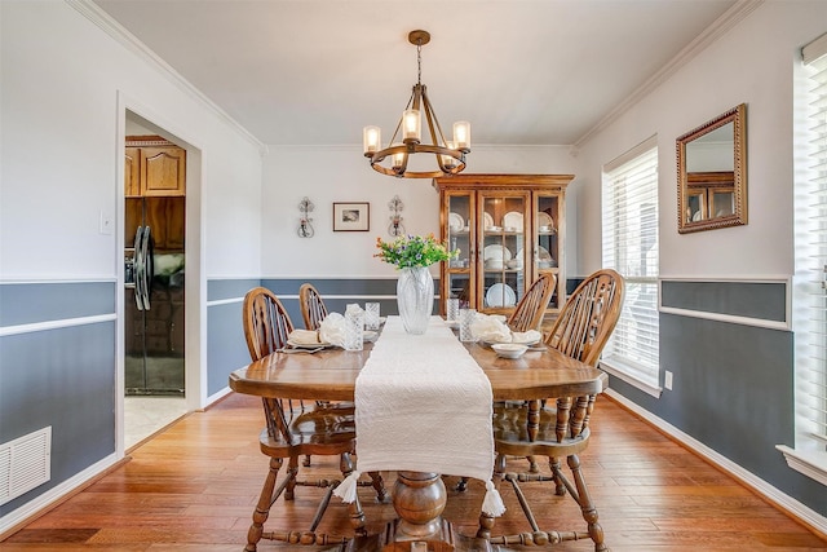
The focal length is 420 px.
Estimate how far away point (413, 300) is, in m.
1.805
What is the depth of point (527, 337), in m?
1.679
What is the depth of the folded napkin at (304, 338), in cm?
160.4
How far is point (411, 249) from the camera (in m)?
1.733
